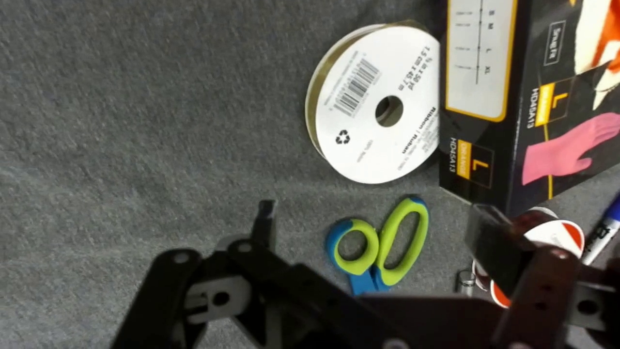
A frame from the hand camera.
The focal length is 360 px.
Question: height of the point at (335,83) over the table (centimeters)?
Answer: 2.1cm.

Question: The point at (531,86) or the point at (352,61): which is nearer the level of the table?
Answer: The point at (352,61).

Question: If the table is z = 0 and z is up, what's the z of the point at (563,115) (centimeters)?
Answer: 6.9cm.

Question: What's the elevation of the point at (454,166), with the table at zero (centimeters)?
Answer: 3.4cm.

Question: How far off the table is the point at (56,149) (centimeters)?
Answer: 0.0cm.

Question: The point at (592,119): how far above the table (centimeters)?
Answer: 6.6cm.

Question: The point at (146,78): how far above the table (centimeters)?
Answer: 0.0cm.

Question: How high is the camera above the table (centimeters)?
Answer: 22.0cm.

